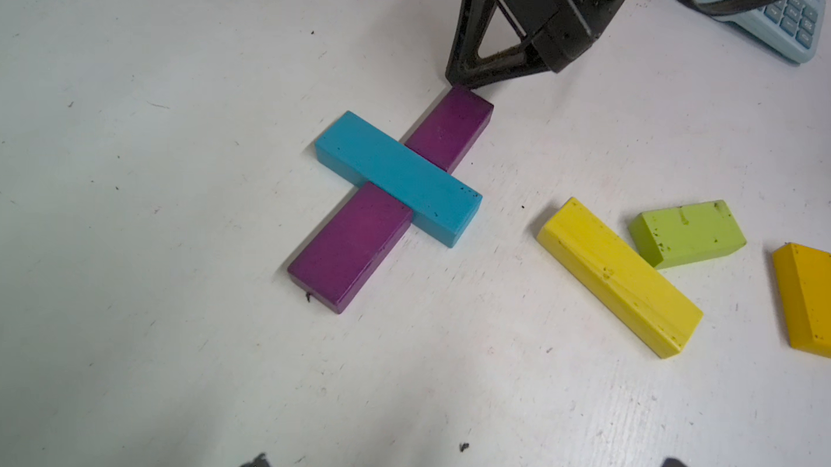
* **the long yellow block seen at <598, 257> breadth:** 0.031 meters
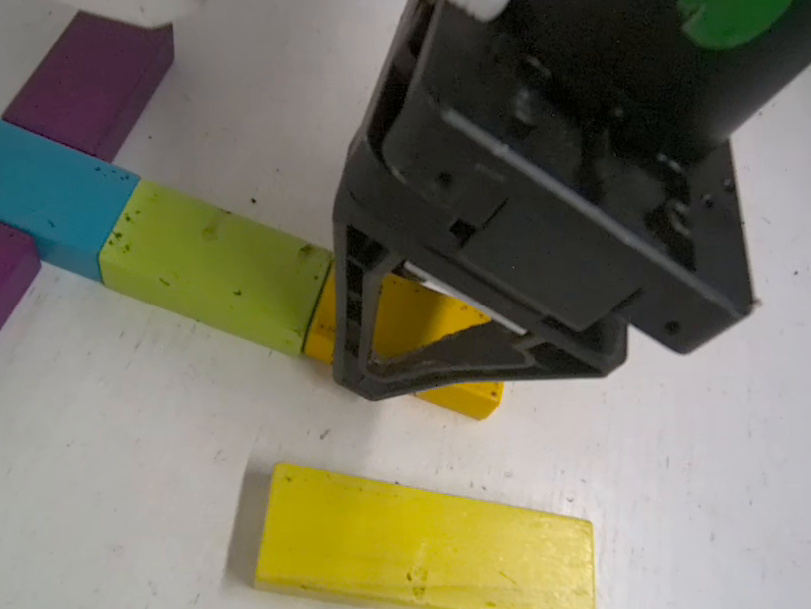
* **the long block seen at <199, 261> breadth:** 0.031 meters
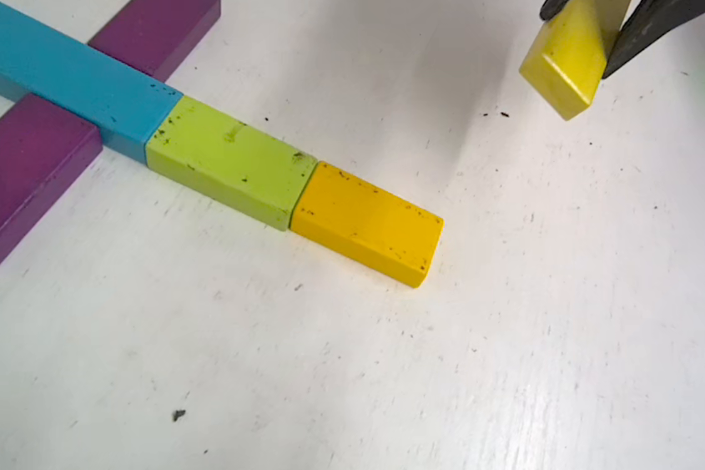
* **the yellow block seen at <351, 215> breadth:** 0.030 meters
